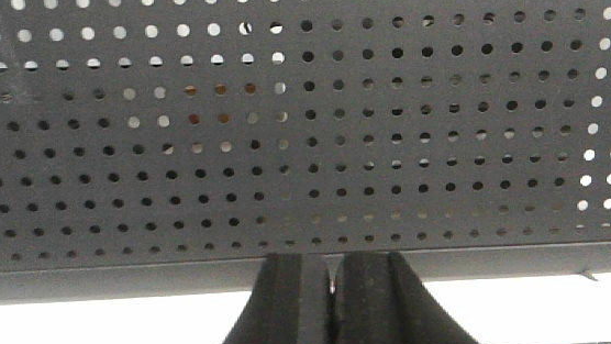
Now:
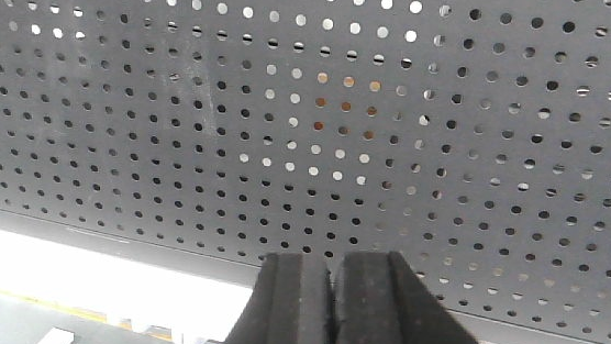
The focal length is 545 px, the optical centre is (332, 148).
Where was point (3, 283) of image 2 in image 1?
out of view
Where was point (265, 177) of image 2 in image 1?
[109, 172]
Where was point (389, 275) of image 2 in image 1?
on the gripper
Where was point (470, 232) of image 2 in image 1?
[357, 174]
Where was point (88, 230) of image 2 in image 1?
out of view
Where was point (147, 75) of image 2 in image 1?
out of view
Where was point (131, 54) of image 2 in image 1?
out of view
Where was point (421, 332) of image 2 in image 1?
on the gripper
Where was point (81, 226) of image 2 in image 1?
out of view
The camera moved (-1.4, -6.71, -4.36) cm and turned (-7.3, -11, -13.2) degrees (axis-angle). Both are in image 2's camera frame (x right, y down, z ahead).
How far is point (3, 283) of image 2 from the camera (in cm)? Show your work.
Same point in image 1: out of view, so can't triangulate
Depth ≈ 41.5 cm
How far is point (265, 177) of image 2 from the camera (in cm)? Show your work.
Same point in image 1: (109, 172)
Lens distortion: small
Corrected for the turn = (109, 172) rotated by (7.3, 11, 13.2) degrees = (230, 66)
Shift in y = 66 − 177 = -111 px
Pixels from centre = 66 − 148 = -82 px
Depth = (focal length × move down − pixels from centre × move ahead) ÷ shift = (545 × (-6.71) − (-82) × (-4.36)) ÷ (-111) = (-3656.95 − 357.52) ÷ (-111) = -4014.47 ÷ (-111) = 36.2 cm
